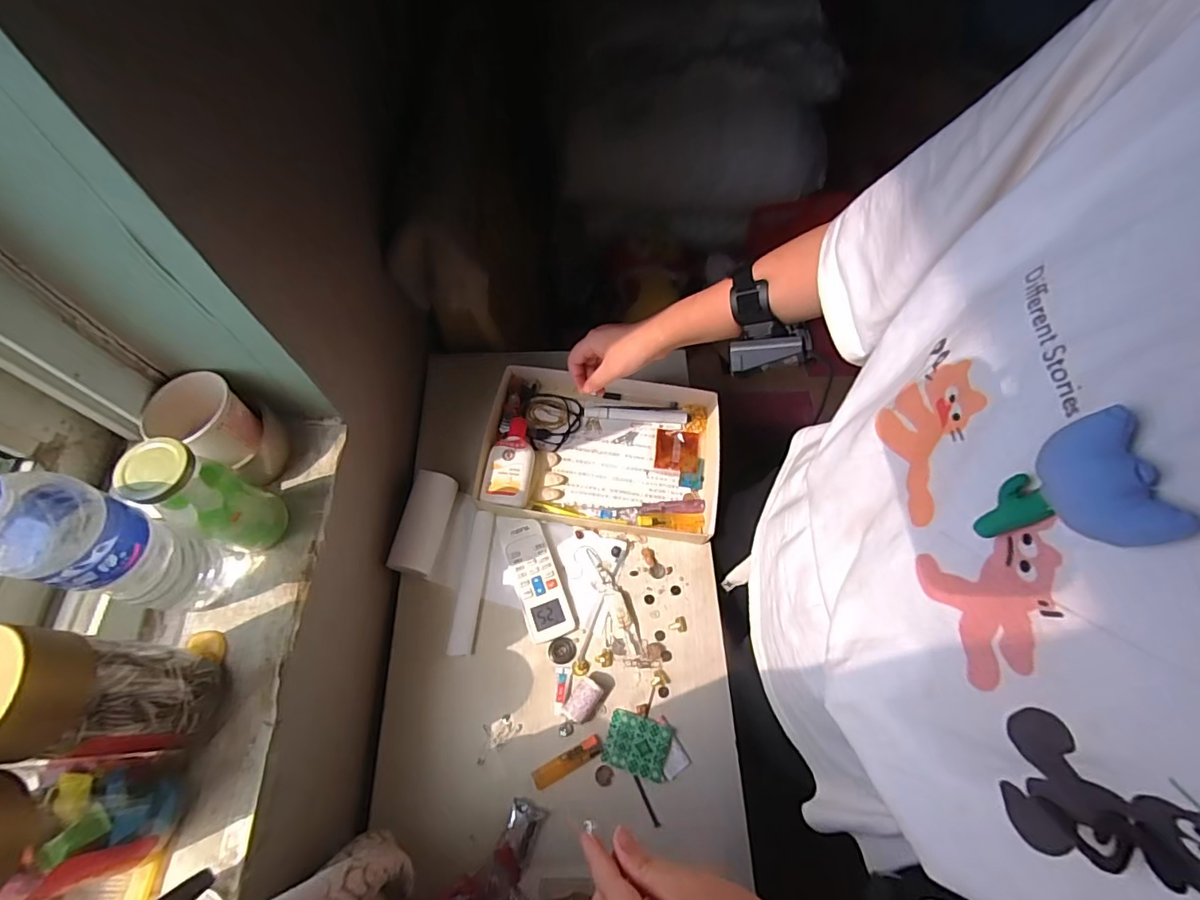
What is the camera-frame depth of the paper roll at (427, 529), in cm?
66.3
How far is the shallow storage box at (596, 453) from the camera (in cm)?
71.3
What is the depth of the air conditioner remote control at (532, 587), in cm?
65.5
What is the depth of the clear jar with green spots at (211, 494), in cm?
42.3
